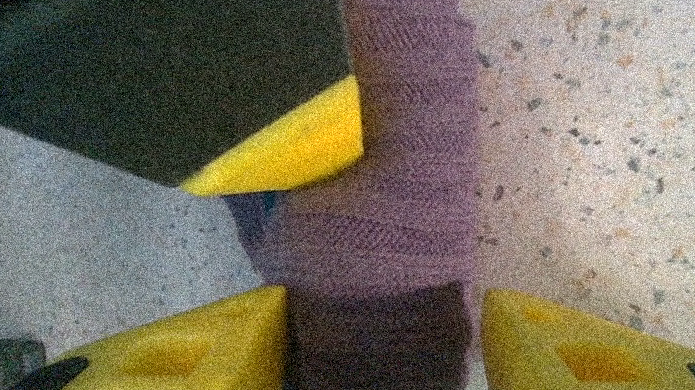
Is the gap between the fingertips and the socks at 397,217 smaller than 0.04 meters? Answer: yes
